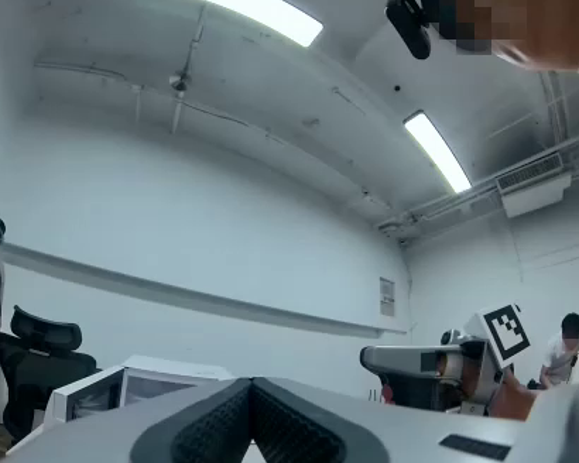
point column 89, row 259 depth value: 118 centimeters
nearest pick (point column 328, row 294, point column 153, row 92): point column 153, row 92
point column 245, row 235 depth: 206 centimeters
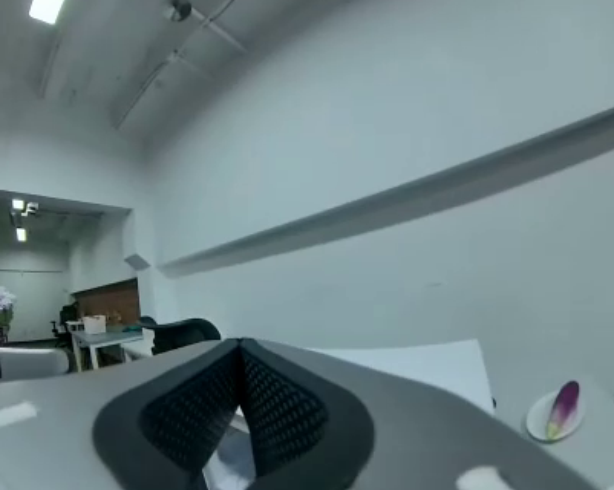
point column 377, row 49 depth value: 111 centimeters
nearest pick (point column 296, row 32, point column 179, row 290): point column 296, row 32
point column 368, row 182 depth: 117 centimeters
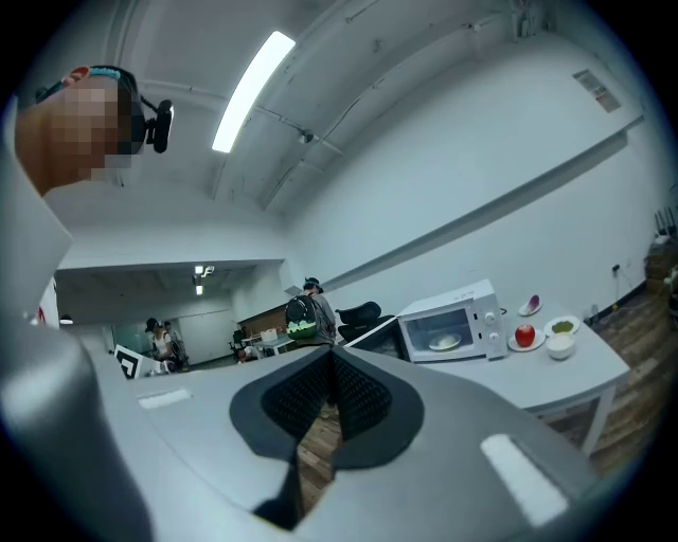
point column 354, row 185 depth value: 194 centimeters
nearest pick (point column 273, row 302, point column 422, row 338): point column 422, row 338
point column 362, row 149 depth: 181 centimeters
